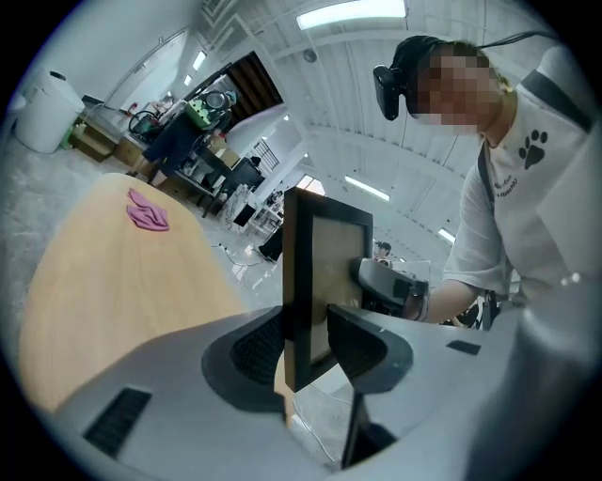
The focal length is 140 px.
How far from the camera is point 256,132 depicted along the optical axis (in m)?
2.415

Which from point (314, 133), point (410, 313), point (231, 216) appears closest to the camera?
point (410, 313)

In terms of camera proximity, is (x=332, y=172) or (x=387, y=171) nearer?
(x=387, y=171)

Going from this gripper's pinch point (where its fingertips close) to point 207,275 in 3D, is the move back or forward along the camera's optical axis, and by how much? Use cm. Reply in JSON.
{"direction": "forward", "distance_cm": 27.0}

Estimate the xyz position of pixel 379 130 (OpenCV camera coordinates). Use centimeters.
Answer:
(120.7, -174.3, 179.1)

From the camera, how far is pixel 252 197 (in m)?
2.389

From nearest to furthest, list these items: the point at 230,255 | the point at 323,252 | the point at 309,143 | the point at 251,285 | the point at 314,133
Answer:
the point at 323,252
the point at 251,285
the point at 230,255
the point at 314,133
the point at 309,143

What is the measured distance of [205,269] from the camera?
40.0cm

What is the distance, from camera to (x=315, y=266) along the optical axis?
0.321 ft

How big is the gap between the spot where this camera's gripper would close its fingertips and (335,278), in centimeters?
2.7

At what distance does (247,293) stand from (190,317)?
111.1cm

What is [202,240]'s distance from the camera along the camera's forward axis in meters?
0.522

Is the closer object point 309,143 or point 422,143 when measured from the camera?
point 422,143

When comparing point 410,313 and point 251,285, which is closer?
point 410,313

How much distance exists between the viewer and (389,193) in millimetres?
2966

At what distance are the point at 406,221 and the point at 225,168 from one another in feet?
13.739

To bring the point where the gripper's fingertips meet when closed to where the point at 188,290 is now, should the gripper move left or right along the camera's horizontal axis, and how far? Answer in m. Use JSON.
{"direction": "left", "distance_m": 0.287}

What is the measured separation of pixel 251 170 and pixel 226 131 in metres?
1.697

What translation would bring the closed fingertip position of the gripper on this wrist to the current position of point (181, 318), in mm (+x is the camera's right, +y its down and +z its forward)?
(-248, 104, 95)

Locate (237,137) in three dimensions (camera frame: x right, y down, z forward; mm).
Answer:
(-1488, -2274, 2628)

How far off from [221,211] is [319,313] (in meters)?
2.811

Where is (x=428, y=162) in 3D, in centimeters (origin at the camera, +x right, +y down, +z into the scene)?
(184.3, -112.7, 155.8)

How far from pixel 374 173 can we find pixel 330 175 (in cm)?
170.3

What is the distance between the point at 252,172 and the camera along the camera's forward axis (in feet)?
9.148

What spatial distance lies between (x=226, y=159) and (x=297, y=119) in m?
1.722

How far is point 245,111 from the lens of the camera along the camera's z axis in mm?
2544

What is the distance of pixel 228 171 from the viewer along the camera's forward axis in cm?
176.7
